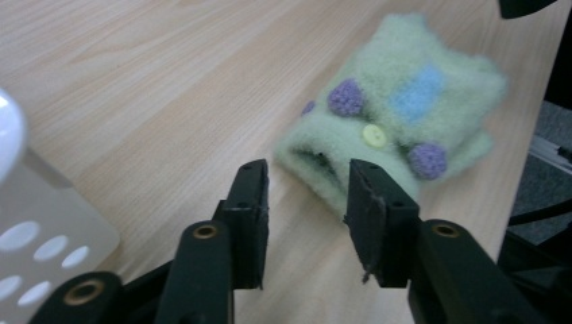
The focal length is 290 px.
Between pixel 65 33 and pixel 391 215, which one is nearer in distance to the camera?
pixel 391 215

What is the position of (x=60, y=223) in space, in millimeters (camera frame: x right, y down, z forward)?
(-67, 18, 86)

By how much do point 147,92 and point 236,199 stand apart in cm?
12.7

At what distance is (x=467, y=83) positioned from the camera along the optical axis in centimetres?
13.3

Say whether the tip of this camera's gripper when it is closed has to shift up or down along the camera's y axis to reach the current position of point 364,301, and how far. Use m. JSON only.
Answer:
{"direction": "down", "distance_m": 0.053}

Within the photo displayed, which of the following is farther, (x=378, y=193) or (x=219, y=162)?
(x=219, y=162)

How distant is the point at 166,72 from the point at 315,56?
0.099 m

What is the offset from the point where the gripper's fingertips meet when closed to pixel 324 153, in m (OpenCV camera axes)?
(0.008, -0.012, 0.020)

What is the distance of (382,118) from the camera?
13.6 cm

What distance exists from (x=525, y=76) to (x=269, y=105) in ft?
0.631

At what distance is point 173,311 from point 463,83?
0.471ft

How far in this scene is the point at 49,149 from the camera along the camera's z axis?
14.7 centimetres

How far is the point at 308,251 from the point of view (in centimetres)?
13.5

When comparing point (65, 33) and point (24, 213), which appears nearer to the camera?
point (24, 213)

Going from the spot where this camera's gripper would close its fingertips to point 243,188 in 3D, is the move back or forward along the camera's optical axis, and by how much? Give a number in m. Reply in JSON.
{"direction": "back", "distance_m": 0.029}

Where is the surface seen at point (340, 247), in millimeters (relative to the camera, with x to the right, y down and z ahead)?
(26, 40, 138)

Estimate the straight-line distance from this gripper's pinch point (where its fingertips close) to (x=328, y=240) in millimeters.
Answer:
41

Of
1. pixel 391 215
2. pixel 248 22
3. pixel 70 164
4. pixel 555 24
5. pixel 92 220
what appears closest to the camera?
pixel 391 215

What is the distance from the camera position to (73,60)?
0.179m

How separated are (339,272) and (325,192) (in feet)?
0.121

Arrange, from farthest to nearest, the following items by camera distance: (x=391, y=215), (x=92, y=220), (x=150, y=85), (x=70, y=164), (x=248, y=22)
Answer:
(x=248, y=22) > (x=150, y=85) > (x=70, y=164) > (x=92, y=220) > (x=391, y=215)

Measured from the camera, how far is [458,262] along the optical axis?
0.057 meters

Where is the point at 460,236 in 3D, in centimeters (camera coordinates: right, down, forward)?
(3.9, 1.7, 6.5)

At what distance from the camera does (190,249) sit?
0.210 ft

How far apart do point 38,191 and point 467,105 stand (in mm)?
160

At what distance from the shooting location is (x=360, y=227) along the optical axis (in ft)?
0.288

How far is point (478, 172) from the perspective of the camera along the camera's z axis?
167 millimetres
